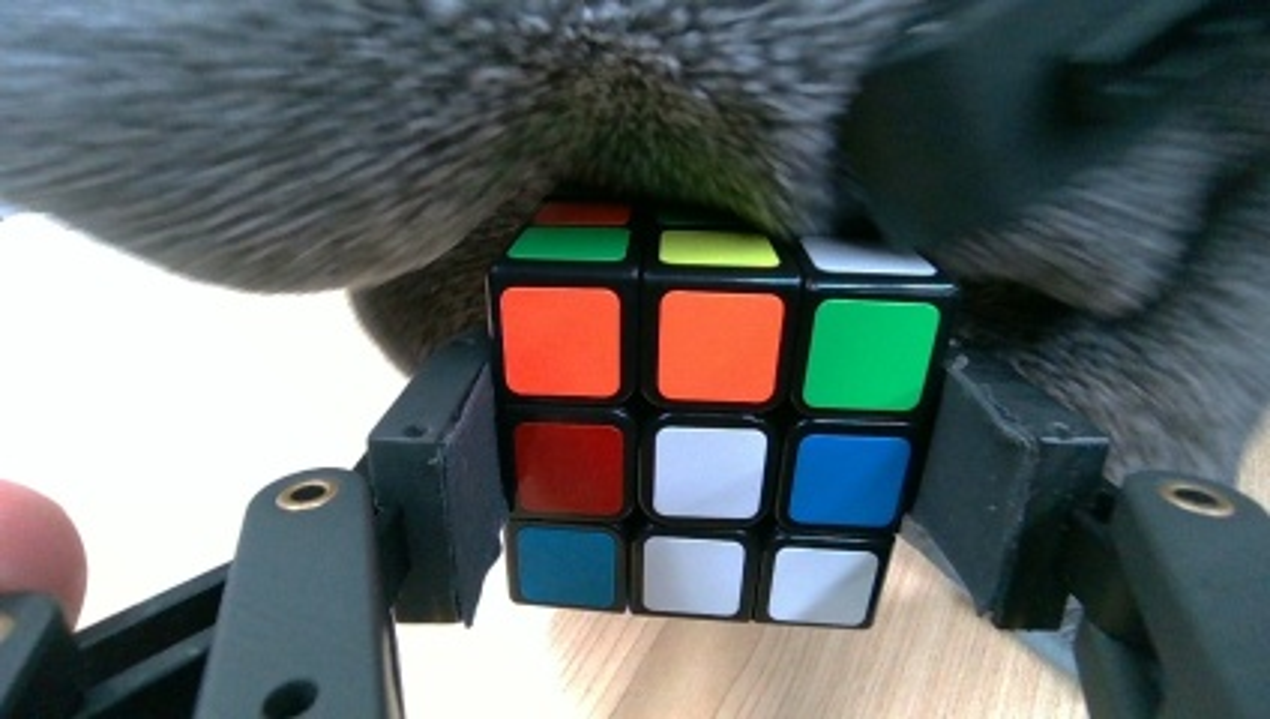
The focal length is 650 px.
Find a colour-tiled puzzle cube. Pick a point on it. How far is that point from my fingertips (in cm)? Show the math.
Where the fingertips would meet: at (690, 402), depth ~ 11.4 cm
Colour-tiled puzzle cube: at (717, 355), depth ~ 8.2 cm
Forward = object depth - fingertip depth = 8.2 - 11.4 = -3.2 cm
Right of the fingertips ~ 0.1 cm
Down from the fingertips ~ -0.8 cm
Total distance = sqrt(forward**2 + right**2 + down**2) = sqrt((-3.2)**2 + 0.1**2 + (-0.8)**2) = 3.3 cm
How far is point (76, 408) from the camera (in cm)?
25.8
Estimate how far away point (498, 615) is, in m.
0.18
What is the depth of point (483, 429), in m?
0.08
